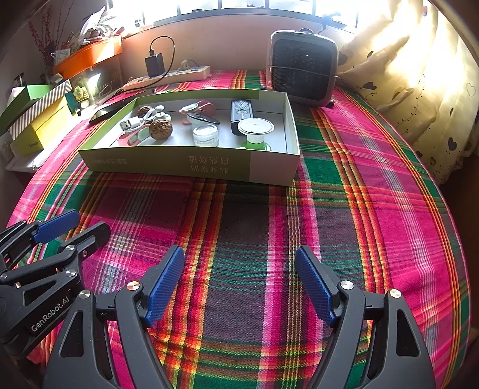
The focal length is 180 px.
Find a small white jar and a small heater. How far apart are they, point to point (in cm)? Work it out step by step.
Small white jar: pixel (206, 135), depth ~ 17.6 cm
Small heater: pixel (302, 70), depth ~ 22.1 cm
Gap in the image plane ~ 19.0 cm
Depth gap = 22.1 - 17.6 = 4.5 cm
Distance = sqrt(gap in the image plane**2 + depth gap**2) = sqrt(19.0**2 + 4.5**2) = 19.5 cm
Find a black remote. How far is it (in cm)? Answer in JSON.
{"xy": [242, 112], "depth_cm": 19.7}
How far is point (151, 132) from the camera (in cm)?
18.9
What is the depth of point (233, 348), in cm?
8.2
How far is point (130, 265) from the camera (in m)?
0.114
